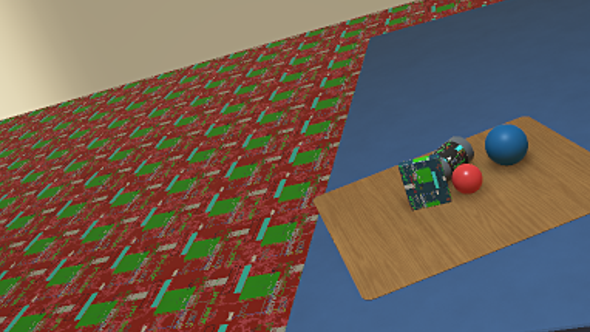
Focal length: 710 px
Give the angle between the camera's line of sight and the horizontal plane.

23 degrees

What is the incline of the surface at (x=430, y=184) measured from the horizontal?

90 degrees

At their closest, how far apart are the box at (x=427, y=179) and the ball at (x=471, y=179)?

0.6 centimetres

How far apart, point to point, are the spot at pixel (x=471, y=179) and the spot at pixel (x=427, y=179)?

5.7 centimetres

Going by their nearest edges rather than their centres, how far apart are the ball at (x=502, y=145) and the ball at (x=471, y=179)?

3.4 centimetres

